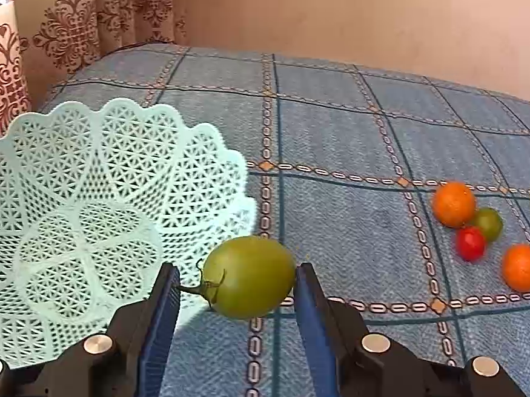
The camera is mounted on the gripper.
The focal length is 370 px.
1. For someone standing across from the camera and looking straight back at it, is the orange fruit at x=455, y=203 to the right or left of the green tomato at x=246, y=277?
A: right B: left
B
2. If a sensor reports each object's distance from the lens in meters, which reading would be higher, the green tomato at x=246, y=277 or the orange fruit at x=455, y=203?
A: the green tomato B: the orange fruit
B
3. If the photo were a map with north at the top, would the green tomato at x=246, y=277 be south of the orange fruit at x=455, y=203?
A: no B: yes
B
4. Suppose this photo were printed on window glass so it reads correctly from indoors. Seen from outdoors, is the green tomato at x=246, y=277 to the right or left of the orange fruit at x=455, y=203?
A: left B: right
B
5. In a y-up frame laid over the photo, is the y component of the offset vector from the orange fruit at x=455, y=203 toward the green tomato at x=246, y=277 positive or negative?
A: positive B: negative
B
